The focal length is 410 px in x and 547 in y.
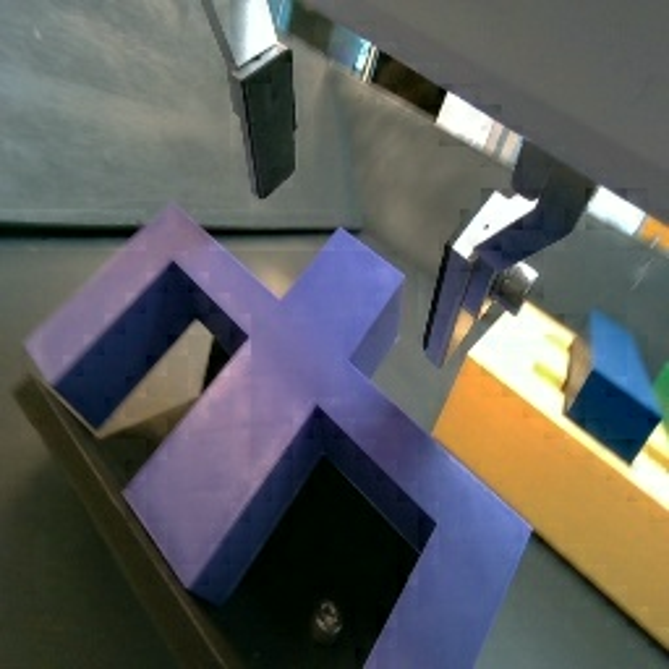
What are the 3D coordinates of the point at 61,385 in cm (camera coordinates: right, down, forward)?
(-9.0, 1.3, 13.7)

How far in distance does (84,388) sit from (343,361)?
9.4cm

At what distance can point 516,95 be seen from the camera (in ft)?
0.198

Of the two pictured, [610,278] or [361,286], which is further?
[610,278]

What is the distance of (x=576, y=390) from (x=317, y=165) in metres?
0.387

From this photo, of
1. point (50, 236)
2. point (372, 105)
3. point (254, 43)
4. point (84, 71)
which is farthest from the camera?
point (372, 105)

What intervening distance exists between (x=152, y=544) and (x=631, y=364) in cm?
30.8

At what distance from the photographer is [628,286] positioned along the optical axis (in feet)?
1.504

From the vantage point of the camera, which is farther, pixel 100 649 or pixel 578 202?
pixel 100 649

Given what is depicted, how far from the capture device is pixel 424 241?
558mm

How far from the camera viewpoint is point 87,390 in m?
0.146

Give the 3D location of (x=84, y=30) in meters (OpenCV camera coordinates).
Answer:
(-0.179, -0.168, 0.298)

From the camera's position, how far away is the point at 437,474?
11.4 centimetres

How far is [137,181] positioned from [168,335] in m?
0.182

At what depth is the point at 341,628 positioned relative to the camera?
0.142 meters

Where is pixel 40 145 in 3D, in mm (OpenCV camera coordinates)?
(-182, -90, 257)

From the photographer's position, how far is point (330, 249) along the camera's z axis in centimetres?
15.1

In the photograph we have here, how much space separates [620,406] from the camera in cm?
22.3

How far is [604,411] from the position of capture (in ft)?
0.746

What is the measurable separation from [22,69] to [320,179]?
335mm

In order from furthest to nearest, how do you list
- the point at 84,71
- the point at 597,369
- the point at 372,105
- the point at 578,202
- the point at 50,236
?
the point at 372,105
the point at 84,71
the point at 50,236
the point at 597,369
the point at 578,202

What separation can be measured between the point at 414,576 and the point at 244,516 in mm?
47

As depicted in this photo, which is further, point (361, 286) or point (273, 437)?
point (361, 286)
